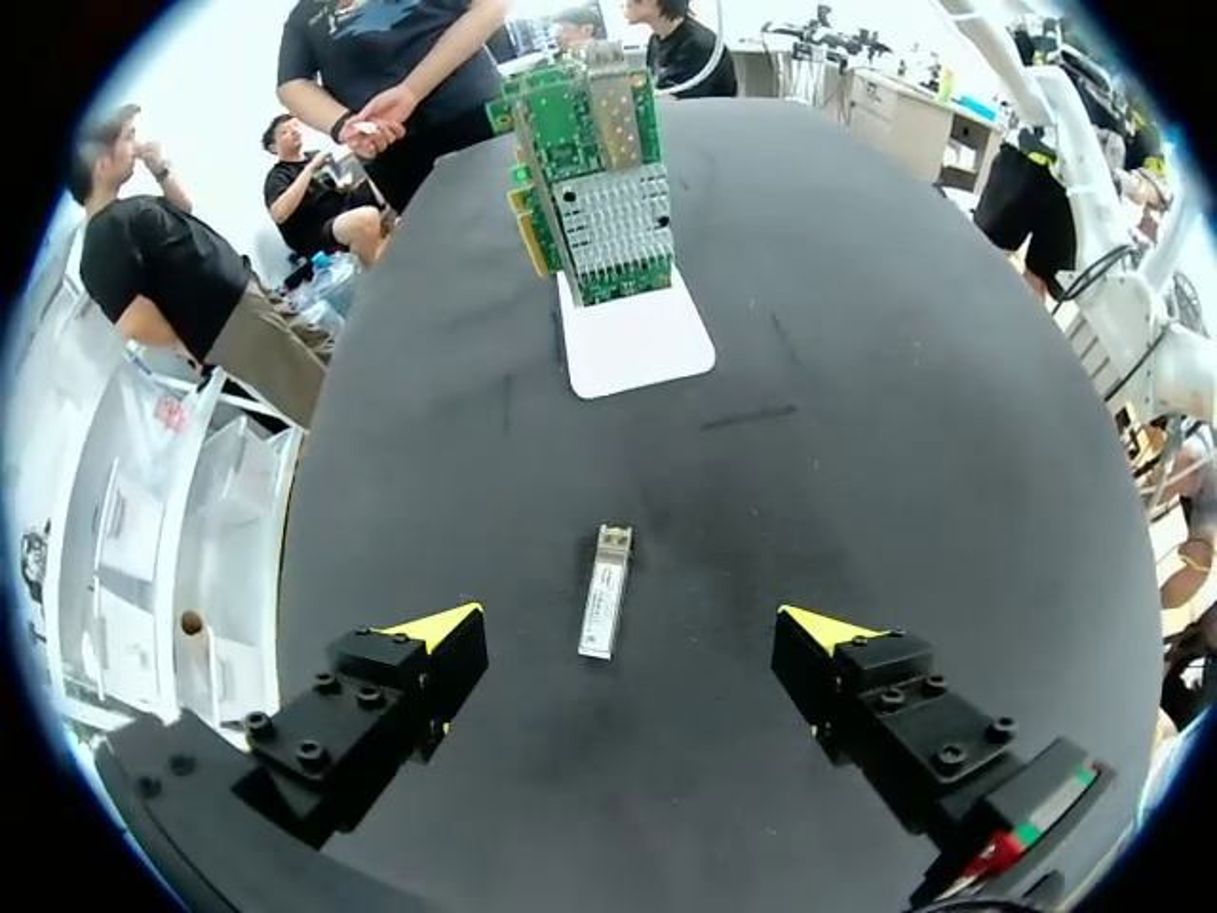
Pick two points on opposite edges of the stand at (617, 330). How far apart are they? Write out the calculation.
Actual size ≈ 8.3 cm
Edges: (563, 338), (700, 320)
Size in pixels = √((700 − 563)² + (338 − 320)²) = 138 px
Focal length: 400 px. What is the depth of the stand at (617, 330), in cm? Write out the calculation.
Distance = focal length × actual size / size in pixels = 400 × 8.3 / 138 = 24.1 cm
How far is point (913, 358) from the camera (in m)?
0.20
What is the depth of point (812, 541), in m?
0.16
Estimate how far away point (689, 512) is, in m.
0.18
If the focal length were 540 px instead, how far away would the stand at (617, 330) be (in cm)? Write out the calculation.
Distance = focal length × actual size / size in pixels = 540 × 8.3 / 138 = 32.5 cm
